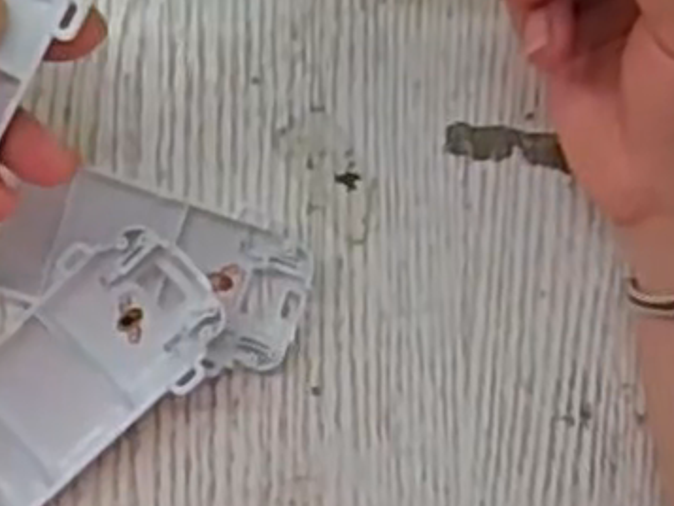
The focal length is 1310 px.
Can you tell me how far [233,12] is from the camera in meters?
0.408

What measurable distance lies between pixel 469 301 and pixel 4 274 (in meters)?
0.144

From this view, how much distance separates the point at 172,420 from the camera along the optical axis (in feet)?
1.325

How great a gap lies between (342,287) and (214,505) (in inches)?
3.09

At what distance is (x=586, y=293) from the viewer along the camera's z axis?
0.424 m

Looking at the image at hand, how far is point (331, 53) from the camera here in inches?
16.22

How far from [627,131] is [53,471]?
0.193 m

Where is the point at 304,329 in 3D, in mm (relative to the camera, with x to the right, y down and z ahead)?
(-10, 24, 410)

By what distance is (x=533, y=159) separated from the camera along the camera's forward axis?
0.420 meters

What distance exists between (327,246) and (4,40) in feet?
0.447

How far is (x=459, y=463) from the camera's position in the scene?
41.8 centimetres

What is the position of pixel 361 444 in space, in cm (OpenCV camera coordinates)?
(0.7, 6.0, 41.3)

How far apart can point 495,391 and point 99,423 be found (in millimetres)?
125

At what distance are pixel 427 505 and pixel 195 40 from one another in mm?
163

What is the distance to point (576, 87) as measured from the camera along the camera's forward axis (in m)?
0.388

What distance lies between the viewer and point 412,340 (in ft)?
1.363

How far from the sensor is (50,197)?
15.19 inches

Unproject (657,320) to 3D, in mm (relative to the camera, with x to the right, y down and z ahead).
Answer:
(95, 20, 399)
